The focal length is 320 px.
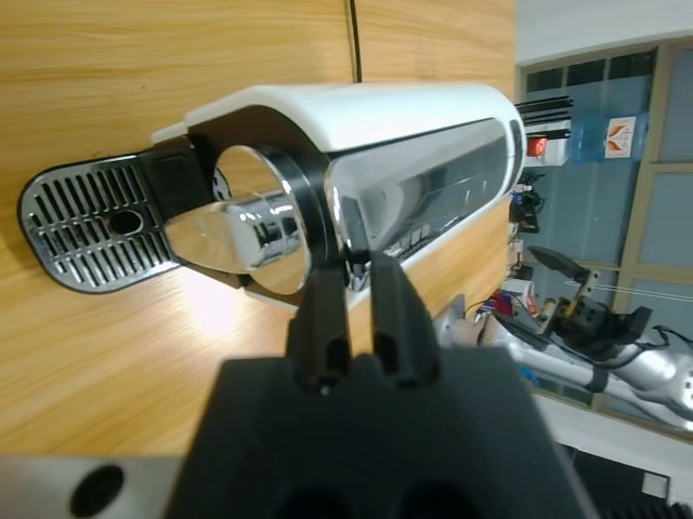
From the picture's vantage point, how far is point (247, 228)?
0.398 ft

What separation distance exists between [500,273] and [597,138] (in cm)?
219.1

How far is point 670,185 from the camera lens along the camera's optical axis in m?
2.236

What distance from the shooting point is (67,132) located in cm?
20.8

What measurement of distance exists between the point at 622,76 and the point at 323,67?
9.455 feet

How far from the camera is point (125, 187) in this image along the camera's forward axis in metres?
0.217

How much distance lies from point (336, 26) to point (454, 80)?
30.9cm

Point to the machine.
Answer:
[412, 120]

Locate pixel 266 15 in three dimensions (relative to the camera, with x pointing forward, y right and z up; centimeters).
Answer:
(29.5, -8.1, 24.6)

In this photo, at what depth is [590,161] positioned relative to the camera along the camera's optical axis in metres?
2.471

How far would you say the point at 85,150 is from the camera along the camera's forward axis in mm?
216

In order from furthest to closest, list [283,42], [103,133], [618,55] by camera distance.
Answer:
[618,55]
[283,42]
[103,133]

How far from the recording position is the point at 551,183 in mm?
2688

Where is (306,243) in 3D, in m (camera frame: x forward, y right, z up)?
(0.133, -0.019, 0.015)

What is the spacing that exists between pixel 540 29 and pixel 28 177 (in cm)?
302.1

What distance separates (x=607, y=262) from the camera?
2.662 m

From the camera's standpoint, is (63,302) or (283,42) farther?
(283,42)

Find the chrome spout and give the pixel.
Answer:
(233, 233)

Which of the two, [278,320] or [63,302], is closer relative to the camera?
[63,302]
